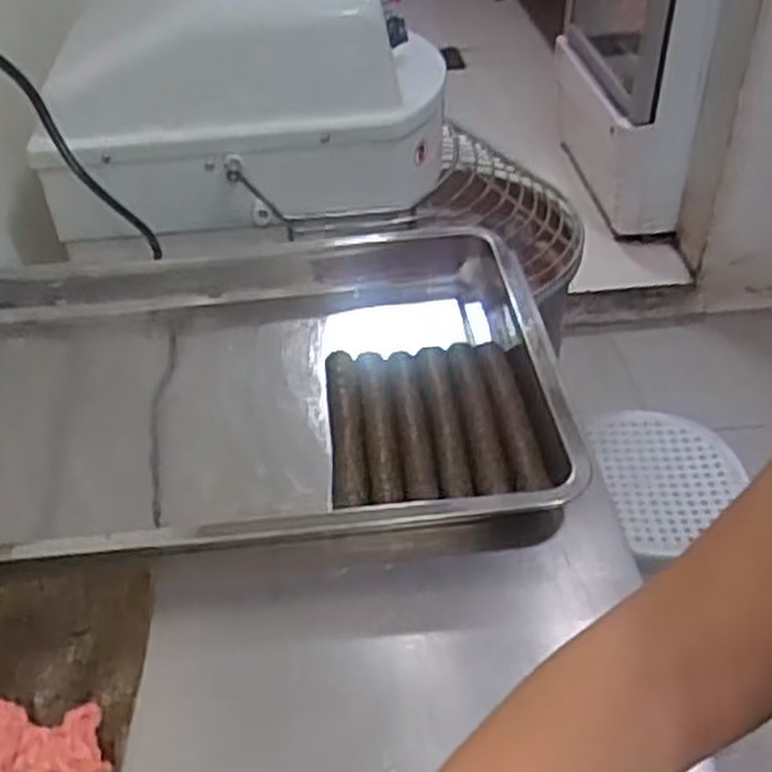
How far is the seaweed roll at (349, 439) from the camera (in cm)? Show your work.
Edges: (343, 351), (351, 508)
Actual size ≈ 13.6 cm
Apparent size = √((351 - 343)² + (508 - 351)²) = 157 px
Focal length ≈ 890 px
Distance from the camera = focal length · actual size / apparent size = 890 · 13.6 / 157 = 77.1 cm
